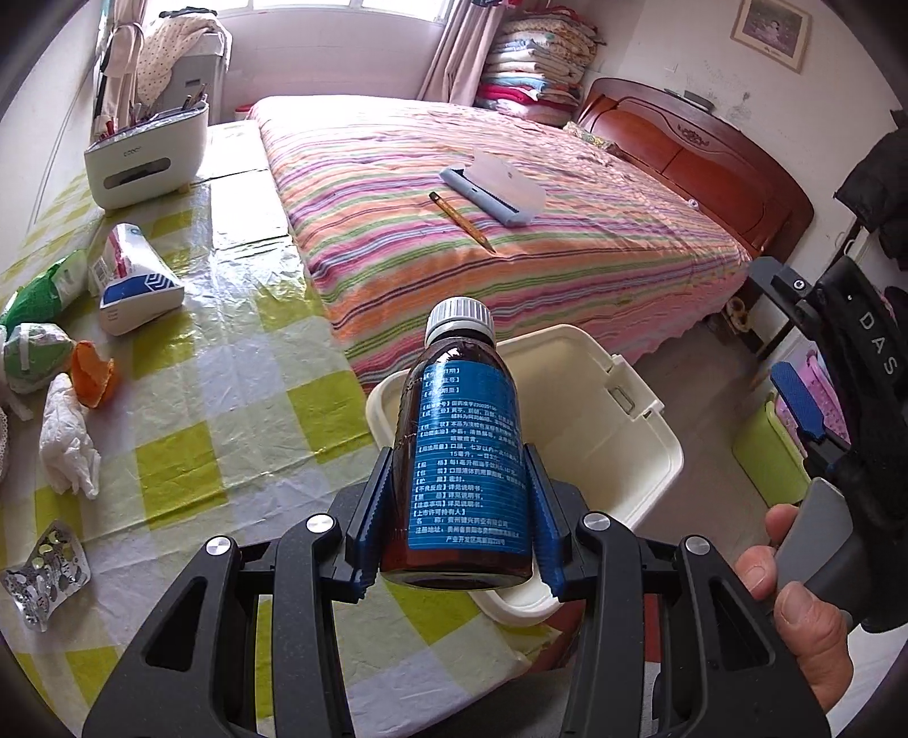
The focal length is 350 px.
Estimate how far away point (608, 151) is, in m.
1.622
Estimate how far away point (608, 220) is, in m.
0.593
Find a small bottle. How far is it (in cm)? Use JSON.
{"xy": [458, 531], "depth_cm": 7.6}
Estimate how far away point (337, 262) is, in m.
0.319
